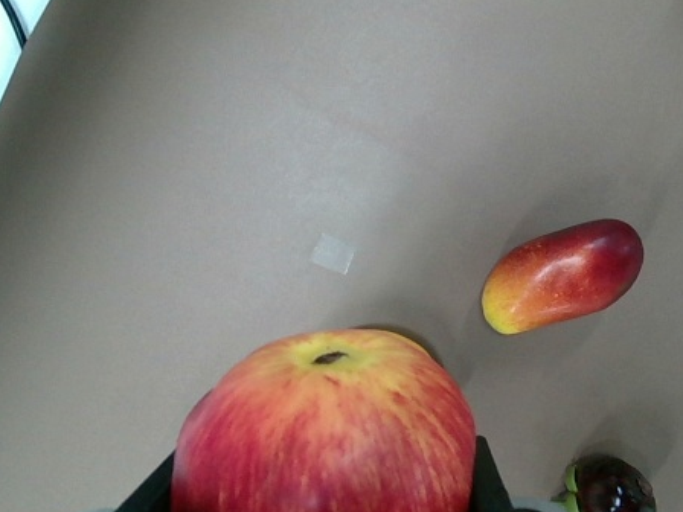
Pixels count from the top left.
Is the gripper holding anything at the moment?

It appears to be holding a red-and-yellow apple.

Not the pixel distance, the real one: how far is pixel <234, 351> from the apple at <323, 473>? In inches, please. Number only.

14.7

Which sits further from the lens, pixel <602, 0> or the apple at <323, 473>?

pixel <602, 0>

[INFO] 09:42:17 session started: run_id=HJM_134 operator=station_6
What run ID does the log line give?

The run ID is HJM_134.

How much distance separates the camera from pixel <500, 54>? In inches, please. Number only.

17.2

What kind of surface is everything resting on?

A plain greyish-beige surface

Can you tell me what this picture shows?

A red-and-yellow apple sits between dark gripper parts above a plain greyish surface, with a mango-like fruit and a dark, glossy round item with green at one end off to the right.

